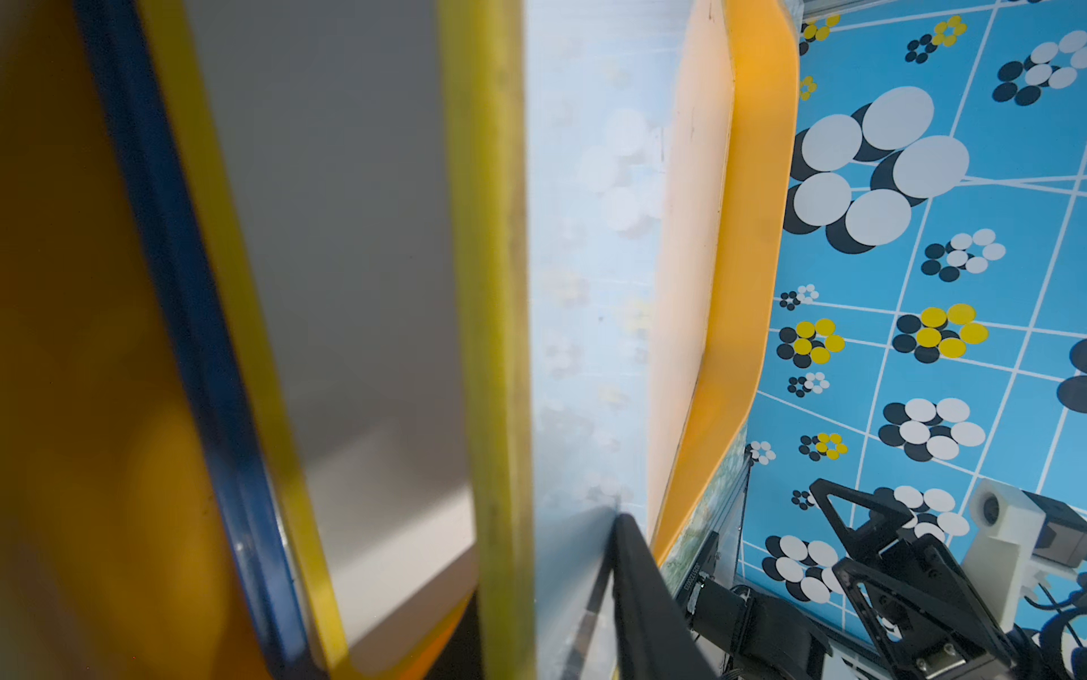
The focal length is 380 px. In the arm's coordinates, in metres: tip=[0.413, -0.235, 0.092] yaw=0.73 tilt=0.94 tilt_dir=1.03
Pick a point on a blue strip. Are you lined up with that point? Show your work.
Blue strip: at (111, 29)
Going straight down, the gripper lands at: (434, 458)
Error right in the image ~ -0.053 m
Error up in the image ~ 0.101 m
Image right, in the arm's axes = (cos(yaw), sin(yaw)) = (cos(0.73), sin(0.73)) = (0.745, 0.667)
Image up, in the arm's axes = (-sin(yaw), cos(yaw)) = (-0.667, 0.745)
Move = error right * image right + error up * image up = -0.053 * (0.745, 0.667) + 0.101 * (-0.667, 0.745) = (-0.107, 0.040) m
New position = tip + move = (0.413, -0.235) + (-0.107, 0.040) = (0.306, -0.195) m
Distance to move = sqrt((-0.107)**2 + 0.040**2) = 0.114 m
Lined up (within 0.02 m)? 0.114 >= 0.02, so no
